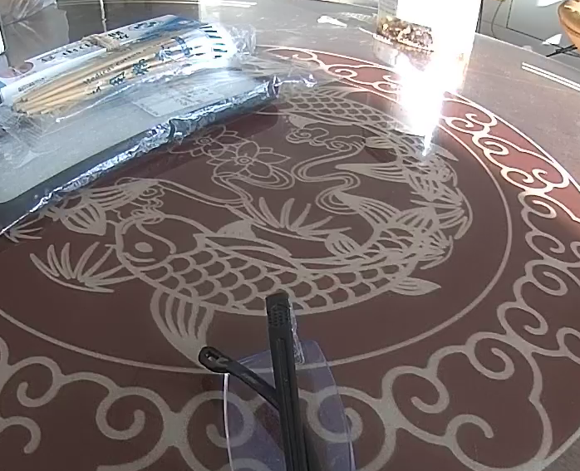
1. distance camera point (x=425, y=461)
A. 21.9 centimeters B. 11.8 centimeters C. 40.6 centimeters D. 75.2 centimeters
B. 11.8 centimeters
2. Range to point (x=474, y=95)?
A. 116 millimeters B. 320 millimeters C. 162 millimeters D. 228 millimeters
B. 320 millimeters
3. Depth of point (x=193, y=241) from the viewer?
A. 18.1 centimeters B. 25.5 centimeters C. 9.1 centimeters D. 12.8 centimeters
A. 18.1 centimeters
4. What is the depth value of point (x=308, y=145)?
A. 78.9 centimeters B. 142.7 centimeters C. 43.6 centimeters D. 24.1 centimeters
D. 24.1 centimeters
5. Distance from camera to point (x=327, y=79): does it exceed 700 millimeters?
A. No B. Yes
A. No
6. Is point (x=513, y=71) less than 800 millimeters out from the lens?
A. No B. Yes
B. Yes
